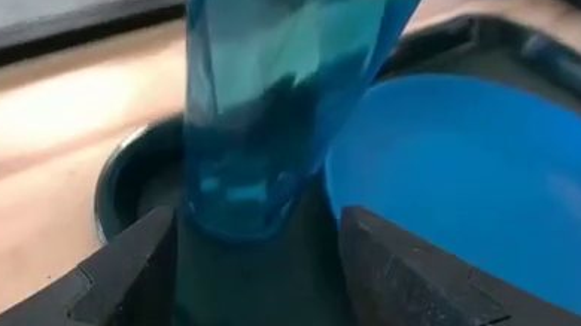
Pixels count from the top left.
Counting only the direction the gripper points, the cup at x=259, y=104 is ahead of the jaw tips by 0.08 m.
